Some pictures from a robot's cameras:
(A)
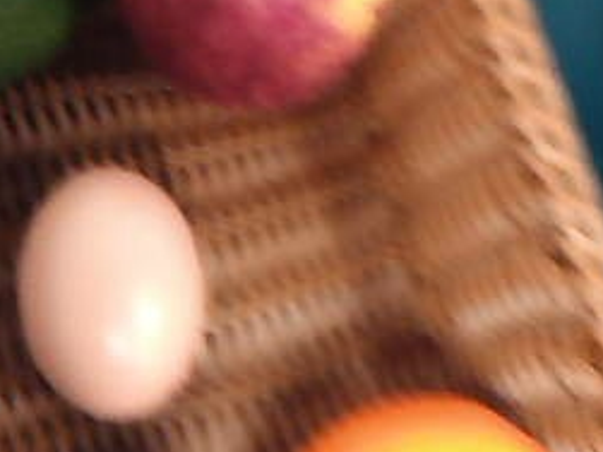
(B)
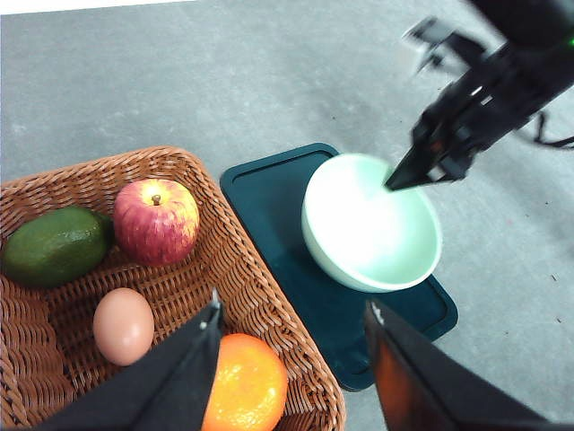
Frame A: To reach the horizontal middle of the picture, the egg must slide right.
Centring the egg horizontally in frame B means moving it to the right.
